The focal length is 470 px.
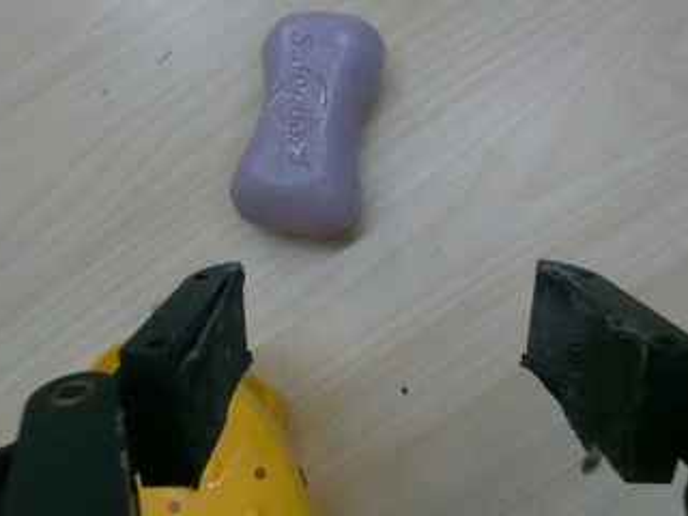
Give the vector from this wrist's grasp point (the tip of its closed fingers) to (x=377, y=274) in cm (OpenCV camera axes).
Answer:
(0.2, -0.1, 7.6)

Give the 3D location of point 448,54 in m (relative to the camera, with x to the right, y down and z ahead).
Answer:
(0.047, -0.091, 0.208)

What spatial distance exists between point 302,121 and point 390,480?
13.8 centimetres

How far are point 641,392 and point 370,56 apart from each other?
0.157 metres

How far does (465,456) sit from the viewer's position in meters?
0.171

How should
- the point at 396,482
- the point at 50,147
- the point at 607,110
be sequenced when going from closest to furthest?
1. the point at 396,482
2. the point at 607,110
3. the point at 50,147

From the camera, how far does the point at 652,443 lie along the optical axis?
0.070 metres

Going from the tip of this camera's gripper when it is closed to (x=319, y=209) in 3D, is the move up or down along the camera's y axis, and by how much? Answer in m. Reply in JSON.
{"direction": "up", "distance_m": 0.025}

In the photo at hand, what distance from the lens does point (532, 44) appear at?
204 mm

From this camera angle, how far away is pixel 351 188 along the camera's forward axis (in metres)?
0.175

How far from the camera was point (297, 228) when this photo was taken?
0.180m

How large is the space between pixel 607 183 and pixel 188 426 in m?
0.183

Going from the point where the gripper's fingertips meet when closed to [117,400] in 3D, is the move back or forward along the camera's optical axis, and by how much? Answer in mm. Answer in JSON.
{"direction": "back", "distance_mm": 49}

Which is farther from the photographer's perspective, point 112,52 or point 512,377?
point 112,52

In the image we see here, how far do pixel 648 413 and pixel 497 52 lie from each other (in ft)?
0.590

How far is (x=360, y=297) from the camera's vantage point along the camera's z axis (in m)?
0.188

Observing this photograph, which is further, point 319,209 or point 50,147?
point 50,147

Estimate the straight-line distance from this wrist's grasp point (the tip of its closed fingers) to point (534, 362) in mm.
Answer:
36

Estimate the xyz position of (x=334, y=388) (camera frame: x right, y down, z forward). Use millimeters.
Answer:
(-4, 51, 182)

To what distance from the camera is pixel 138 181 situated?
21.1 centimetres

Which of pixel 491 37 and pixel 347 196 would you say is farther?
pixel 491 37

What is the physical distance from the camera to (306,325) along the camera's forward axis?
18.8 centimetres

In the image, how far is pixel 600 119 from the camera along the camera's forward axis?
193 mm

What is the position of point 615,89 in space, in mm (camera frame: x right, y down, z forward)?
(116, -72, 195)

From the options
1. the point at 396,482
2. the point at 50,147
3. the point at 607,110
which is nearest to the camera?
the point at 396,482

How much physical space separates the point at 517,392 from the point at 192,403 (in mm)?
138
